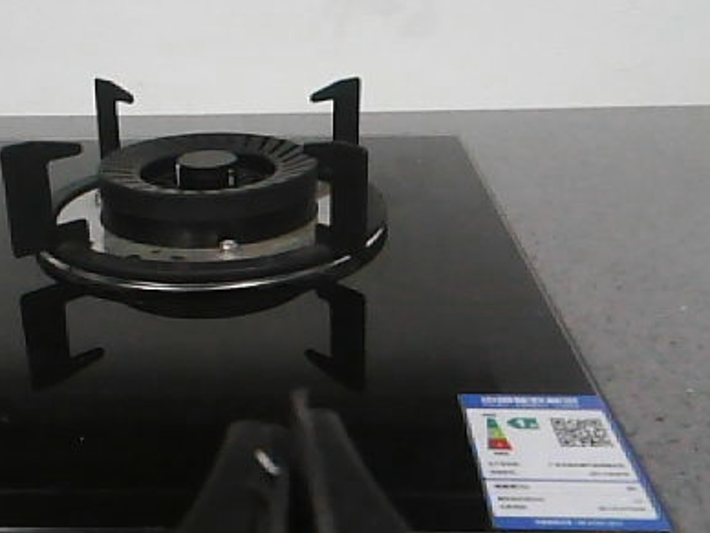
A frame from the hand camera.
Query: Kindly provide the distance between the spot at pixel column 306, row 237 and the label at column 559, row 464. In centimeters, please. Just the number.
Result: 18.1
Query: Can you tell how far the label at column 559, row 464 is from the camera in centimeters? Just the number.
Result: 27.5
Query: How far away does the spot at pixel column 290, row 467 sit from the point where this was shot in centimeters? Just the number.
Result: 9.8
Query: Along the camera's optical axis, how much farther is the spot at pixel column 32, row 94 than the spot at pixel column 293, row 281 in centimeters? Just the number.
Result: 32.0
